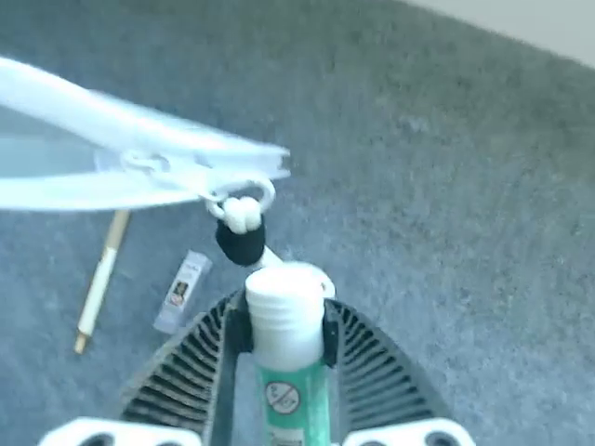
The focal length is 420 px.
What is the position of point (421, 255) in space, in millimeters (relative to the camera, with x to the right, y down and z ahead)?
(88, 25, 326)

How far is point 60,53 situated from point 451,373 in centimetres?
45.5

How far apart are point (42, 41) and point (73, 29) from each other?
0.110 feet

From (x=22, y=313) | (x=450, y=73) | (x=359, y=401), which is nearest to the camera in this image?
(x=359, y=401)

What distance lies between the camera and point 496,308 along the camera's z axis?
309mm

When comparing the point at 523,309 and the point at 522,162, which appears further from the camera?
the point at 522,162

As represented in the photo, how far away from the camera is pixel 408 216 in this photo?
338mm

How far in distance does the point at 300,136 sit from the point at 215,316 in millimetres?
274

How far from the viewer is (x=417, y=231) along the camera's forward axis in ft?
1.09

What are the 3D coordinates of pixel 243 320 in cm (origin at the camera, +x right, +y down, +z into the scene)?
(-1.8, 2.7, 11.9)

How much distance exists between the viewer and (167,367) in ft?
0.30

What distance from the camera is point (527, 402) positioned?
0.935ft

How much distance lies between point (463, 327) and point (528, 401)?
6.2cm

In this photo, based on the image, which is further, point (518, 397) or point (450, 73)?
point (450, 73)

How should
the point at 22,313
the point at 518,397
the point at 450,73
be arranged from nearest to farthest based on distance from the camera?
1. the point at 518,397
2. the point at 22,313
3. the point at 450,73

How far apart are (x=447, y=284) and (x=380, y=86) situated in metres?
0.19

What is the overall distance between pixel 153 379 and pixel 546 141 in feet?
1.21

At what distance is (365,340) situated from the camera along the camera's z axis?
10.6 centimetres

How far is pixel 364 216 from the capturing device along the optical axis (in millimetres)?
339

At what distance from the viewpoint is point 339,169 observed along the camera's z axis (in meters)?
0.36

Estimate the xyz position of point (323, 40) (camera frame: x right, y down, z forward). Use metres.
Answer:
(0.015, -0.176, 0.403)

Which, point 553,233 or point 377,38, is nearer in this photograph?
point 553,233

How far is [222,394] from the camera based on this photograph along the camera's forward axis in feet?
0.30
